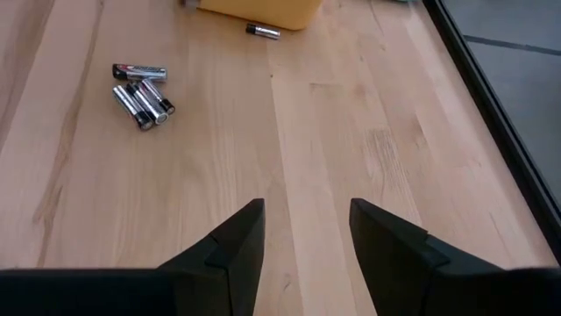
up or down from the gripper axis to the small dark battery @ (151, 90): up
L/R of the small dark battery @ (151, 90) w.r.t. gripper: left
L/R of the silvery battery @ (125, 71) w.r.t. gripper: left
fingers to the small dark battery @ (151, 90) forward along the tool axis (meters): 0.184
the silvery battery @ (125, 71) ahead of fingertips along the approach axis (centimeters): 19.5
